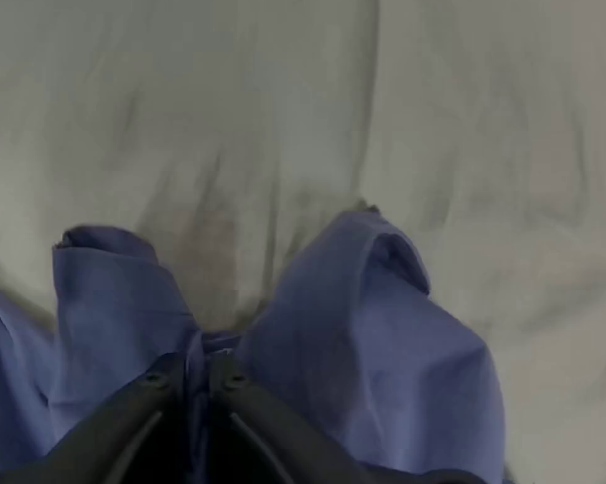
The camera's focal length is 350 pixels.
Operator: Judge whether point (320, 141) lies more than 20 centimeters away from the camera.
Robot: no
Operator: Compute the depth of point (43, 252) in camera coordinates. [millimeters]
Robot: Depth: 119 millimeters.
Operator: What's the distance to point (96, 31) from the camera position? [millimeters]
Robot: Depth: 138 millimeters.
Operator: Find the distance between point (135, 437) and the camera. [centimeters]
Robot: It's about 6.4 centimeters away.
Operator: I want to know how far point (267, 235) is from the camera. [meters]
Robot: Around 0.128 meters.
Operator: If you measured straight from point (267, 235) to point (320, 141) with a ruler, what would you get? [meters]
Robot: It's about 0.043 meters.
